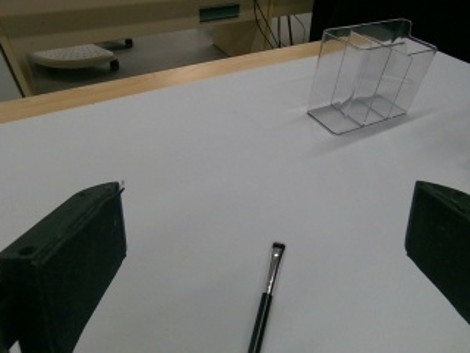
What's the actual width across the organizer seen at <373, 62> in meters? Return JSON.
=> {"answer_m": 0.134}
